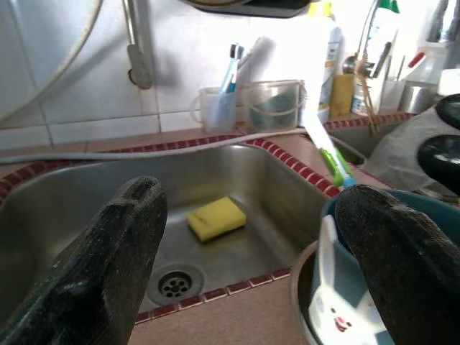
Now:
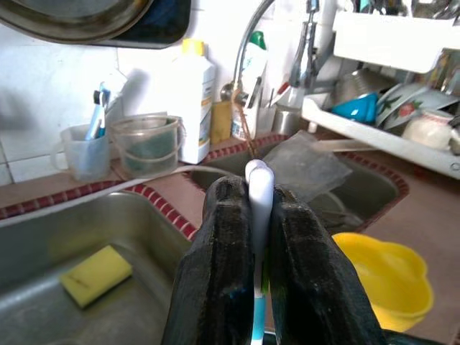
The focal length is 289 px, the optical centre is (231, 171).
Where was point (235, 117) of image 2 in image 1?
[357, 91]
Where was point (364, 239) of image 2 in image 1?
out of view
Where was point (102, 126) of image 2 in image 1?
[233, 81]
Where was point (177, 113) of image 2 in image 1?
[300, 76]
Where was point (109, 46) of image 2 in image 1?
[244, 15]
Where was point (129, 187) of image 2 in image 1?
[250, 140]
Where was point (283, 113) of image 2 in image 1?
[414, 88]
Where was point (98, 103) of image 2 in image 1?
[233, 57]
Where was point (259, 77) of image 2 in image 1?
[388, 43]
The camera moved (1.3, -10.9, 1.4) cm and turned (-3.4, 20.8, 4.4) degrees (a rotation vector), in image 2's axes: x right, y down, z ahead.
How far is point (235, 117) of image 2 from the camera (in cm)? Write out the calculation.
Match in image 1: (357, 91)
Lens distortion: small
Without the rotation = (357, 91) rotated by (3.4, -20.8, -4.4) degrees = (240, 74)
Shift in y = 74 - 117 = -43 px
Pixels from centre = 74 - 171 = -97 px
Depth = (focal length * move down - pixels from centre * move ahead) / shift = (289 * (-10.9) - (-97) * 1.4) / (-43) = (-3150.1 - (-135.8)) / (-43) = -3014.3 / (-43) = 70.1 cm
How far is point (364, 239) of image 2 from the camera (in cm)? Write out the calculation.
Match in image 1: out of view, so can't triangulate
Depth by eye ~ 34.2 cm
